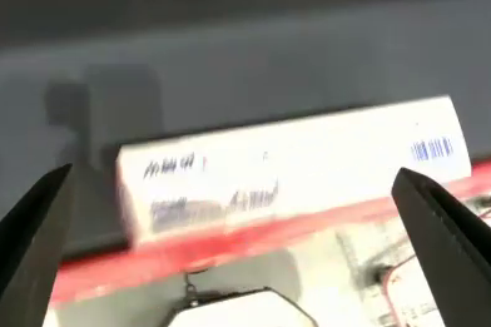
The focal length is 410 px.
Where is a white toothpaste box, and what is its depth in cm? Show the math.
Pixel: (223, 179)
Opposite edges: (285, 121), (300, 213)
Size in pixels = sqrt((300 - 285)^2 + (213 - 121)^2) = 93 px
Physical size ≈ 4.8 cm
Depth = focal length * physical size / size in pixels = 410 * 4.8 / 93 = 21.2 cm
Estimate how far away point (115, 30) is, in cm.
26.2
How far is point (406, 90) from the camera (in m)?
0.304
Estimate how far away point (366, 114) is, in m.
0.226
